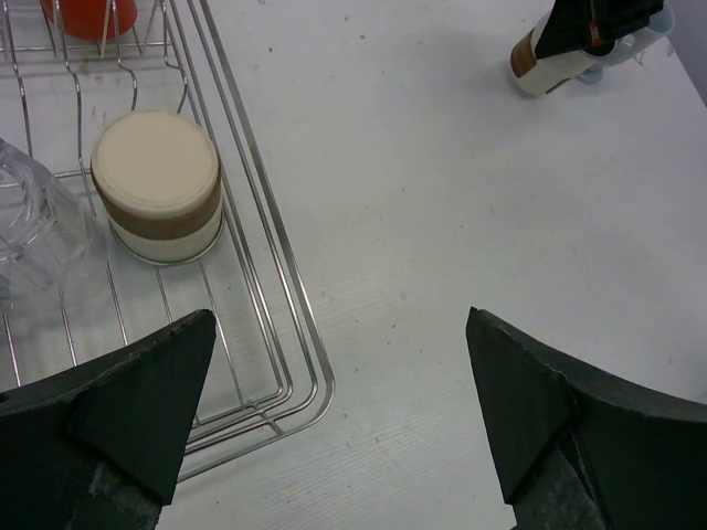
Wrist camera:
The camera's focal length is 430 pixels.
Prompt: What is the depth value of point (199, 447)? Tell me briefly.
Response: Maybe 0.298 metres.

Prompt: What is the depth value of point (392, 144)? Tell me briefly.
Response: Maybe 0.431 metres.

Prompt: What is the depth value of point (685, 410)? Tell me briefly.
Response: Maybe 0.060 metres.

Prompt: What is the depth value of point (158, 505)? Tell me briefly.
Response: Maybe 0.113 metres.

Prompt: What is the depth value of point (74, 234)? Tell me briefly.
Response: Maybe 0.237 metres.

